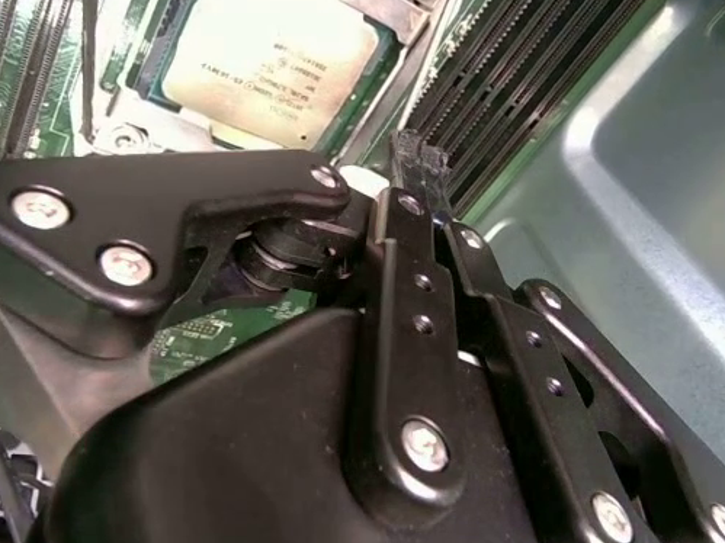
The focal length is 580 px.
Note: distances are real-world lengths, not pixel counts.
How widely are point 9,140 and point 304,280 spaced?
87mm

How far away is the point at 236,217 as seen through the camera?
0.095 metres

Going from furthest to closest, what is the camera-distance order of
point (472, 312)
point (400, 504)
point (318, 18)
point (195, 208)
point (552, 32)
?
point (552, 32) > point (318, 18) > point (472, 312) > point (195, 208) > point (400, 504)

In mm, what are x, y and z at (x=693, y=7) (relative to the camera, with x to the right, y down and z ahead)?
(92, -73, 154)

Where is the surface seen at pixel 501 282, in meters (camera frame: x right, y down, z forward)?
(0.029, 0.002, 0.120)

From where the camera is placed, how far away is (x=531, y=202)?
183 mm

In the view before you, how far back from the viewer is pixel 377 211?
122 mm

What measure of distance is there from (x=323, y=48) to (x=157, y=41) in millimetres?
38

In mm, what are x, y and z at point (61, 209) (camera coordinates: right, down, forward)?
(-38, -8, 72)

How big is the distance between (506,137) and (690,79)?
5.1cm

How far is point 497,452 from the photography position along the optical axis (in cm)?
8.2

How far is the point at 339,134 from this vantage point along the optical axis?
159 mm

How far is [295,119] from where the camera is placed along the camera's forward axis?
14.8 centimetres

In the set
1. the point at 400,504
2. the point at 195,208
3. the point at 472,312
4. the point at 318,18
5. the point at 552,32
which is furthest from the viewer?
the point at 552,32

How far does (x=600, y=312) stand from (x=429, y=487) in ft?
0.349

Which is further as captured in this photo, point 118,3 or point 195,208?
point 118,3

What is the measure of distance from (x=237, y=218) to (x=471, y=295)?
0.045 m

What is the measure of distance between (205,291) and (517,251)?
4.42 inches

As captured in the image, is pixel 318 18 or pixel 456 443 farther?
pixel 318 18

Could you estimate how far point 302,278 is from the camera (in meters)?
0.114

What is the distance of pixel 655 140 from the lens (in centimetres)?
15.6

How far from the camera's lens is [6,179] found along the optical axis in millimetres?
71

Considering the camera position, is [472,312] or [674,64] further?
[674,64]
